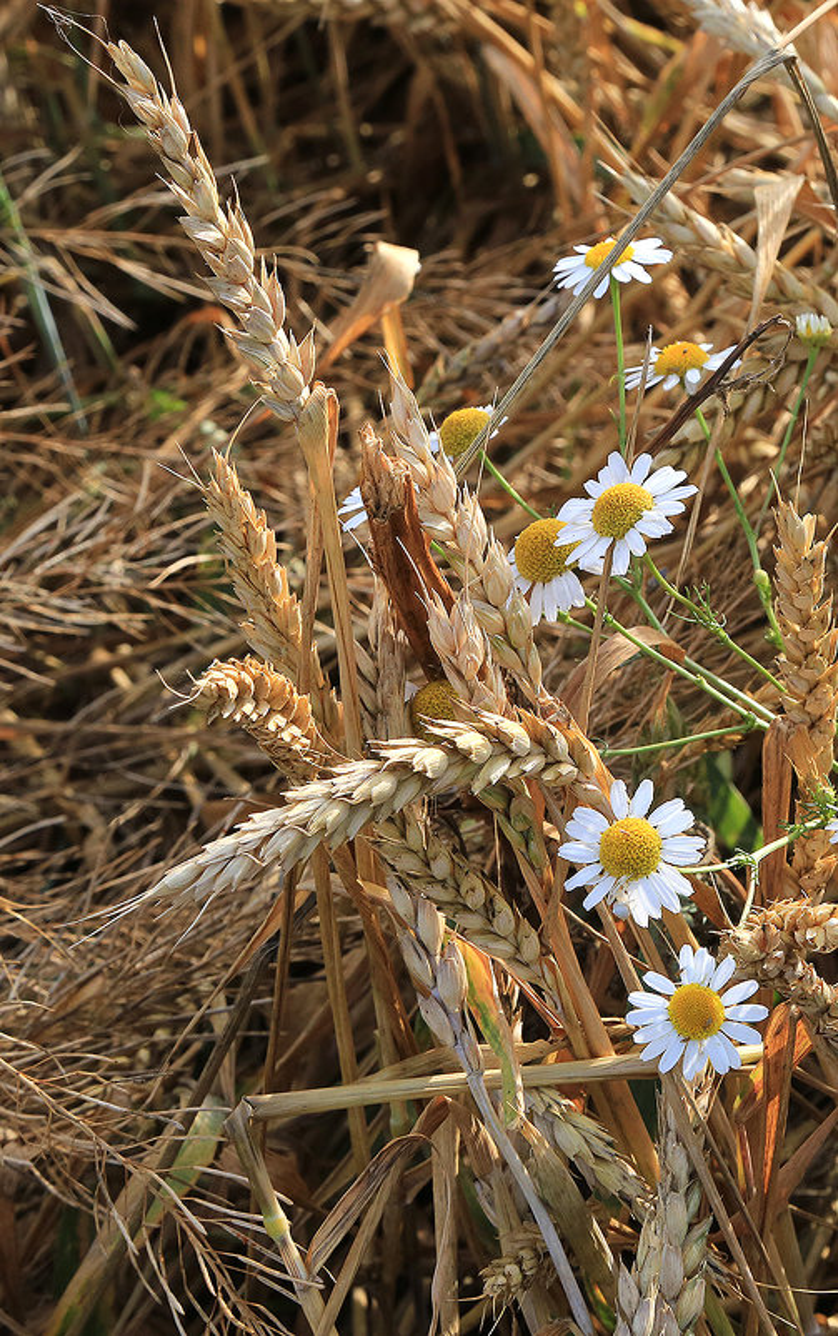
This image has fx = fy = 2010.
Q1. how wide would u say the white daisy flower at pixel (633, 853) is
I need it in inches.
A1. 1.1 inches

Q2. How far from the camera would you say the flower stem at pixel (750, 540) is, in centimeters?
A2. 45.0 centimeters

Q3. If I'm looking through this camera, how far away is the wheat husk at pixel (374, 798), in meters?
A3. 0.361 meters

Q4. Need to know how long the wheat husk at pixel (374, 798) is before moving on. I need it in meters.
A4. 0.080 meters

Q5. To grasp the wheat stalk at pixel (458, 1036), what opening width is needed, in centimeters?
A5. 0.5 centimeters

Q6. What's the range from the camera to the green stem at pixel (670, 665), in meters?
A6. 0.441 meters

